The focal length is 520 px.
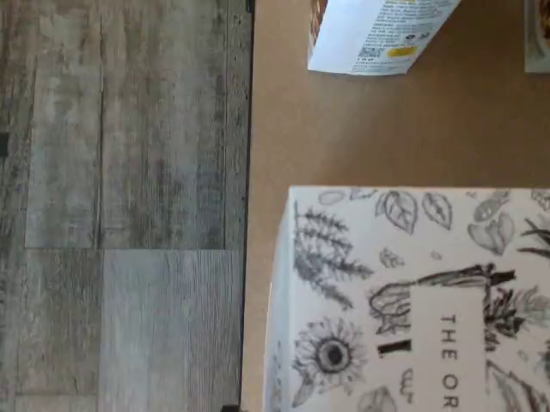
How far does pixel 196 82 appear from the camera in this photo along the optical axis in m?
0.374

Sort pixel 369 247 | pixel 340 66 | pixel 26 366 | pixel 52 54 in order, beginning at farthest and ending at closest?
1. pixel 52 54
2. pixel 26 366
3. pixel 340 66
4. pixel 369 247

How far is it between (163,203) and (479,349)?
0.289 meters

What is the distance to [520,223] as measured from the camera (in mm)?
109

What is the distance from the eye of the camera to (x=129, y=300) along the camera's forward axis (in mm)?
355

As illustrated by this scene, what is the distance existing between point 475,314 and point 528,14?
0.260m

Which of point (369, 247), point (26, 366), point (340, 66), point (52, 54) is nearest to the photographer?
point (369, 247)

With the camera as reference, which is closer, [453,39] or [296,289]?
[296,289]

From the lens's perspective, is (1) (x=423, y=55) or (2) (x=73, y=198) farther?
(2) (x=73, y=198)

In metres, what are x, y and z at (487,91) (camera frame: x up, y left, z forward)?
(0.072, -0.120, 0.304)

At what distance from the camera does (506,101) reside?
0.997 ft

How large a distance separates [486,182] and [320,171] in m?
0.096

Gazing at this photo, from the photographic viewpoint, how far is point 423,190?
0.362ft

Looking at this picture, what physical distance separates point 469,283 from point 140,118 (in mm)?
309

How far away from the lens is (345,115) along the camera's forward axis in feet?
0.983

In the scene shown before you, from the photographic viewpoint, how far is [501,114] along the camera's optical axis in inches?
11.93

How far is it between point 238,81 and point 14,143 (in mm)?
162

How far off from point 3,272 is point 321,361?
0.316m

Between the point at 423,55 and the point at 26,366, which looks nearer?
the point at 423,55

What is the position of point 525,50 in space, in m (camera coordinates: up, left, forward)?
(0.097, -0.143, 0.306)

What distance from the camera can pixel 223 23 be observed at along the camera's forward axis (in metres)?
0.380

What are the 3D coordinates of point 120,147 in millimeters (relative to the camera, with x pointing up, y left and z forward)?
(48, 114, 366)

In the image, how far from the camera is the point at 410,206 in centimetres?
10.9
